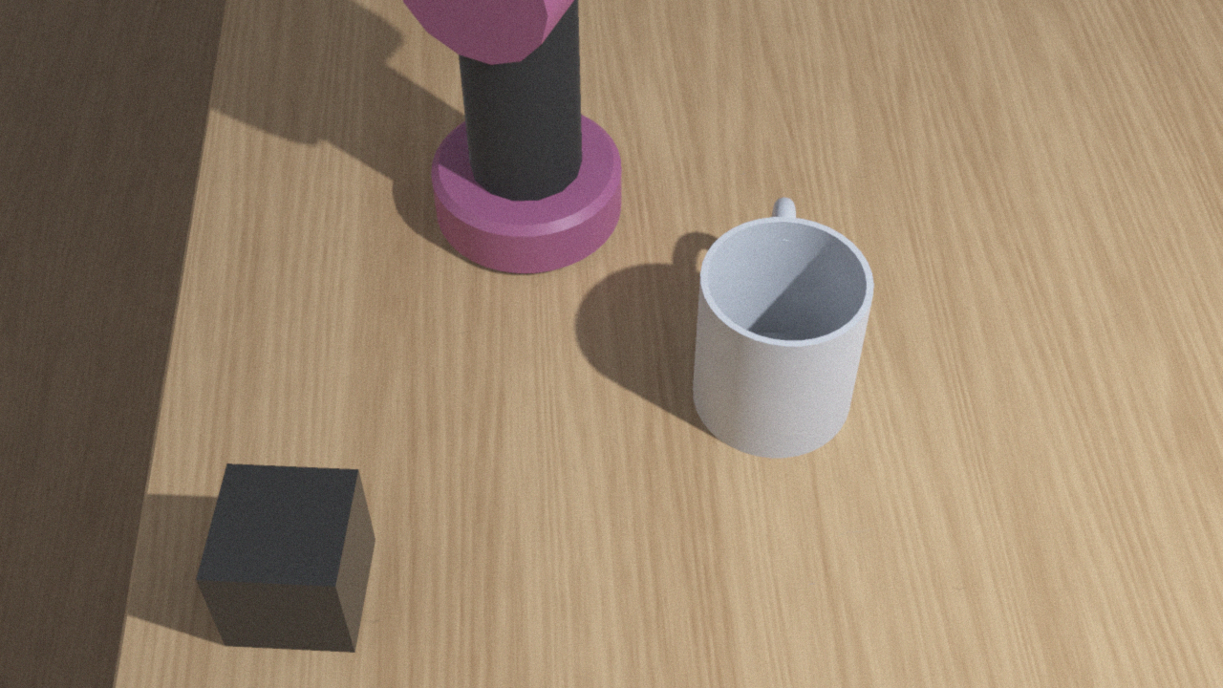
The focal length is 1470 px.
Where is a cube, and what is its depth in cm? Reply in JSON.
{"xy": [288, 557], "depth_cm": 58.2}
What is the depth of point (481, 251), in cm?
74.1
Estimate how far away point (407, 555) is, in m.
0.647
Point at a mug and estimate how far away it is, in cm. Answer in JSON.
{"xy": [787, 302], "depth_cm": 70.2}
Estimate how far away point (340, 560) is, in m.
0.582
